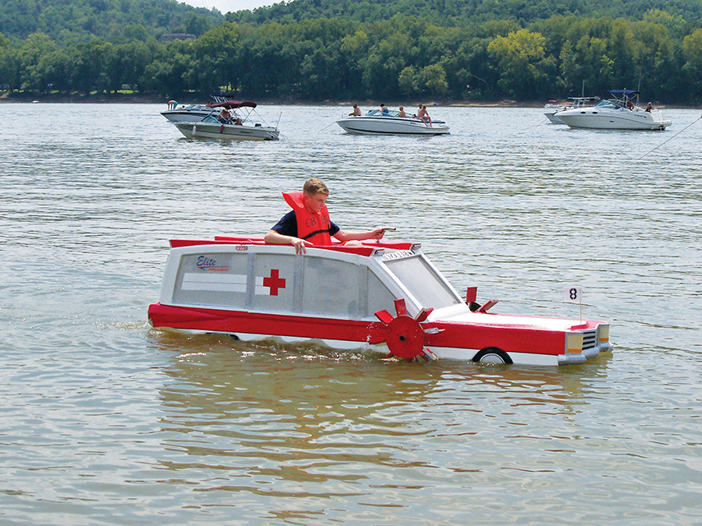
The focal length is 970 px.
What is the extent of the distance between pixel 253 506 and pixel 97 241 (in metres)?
13.3

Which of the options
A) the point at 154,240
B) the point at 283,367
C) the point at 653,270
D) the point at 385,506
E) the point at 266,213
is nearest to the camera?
the point at 385,506

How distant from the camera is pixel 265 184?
3134 centimetres

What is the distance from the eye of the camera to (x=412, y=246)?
11553 millimetres

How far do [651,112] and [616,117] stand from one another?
3.25 m

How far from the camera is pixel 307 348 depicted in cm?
1120

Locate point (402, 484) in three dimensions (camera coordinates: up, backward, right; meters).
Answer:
(-1.69, -7.41, 0.40)

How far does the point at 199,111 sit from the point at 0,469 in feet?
184

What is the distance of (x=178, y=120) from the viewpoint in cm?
6298

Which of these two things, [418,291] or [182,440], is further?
[418,291]

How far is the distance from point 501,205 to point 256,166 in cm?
1563

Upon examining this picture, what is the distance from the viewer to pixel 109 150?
47711 millimetres

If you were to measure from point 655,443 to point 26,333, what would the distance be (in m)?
7.70

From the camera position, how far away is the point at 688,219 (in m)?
22.8

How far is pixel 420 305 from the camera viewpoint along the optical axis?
10.8 meters

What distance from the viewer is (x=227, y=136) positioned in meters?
57.3

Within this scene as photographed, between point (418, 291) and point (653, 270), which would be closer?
point (418, 291)

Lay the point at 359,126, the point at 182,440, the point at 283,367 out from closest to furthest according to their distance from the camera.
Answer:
the point at 182,440, the point at 283,367, the point at 359,126

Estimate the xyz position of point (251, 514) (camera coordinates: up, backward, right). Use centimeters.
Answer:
(-177, -687, -70)

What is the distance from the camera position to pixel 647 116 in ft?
226

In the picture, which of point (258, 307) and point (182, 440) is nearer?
point (182, 440)

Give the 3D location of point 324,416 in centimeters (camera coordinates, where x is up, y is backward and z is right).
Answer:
(-141, -897, -24)

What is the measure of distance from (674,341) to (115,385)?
21.6ft
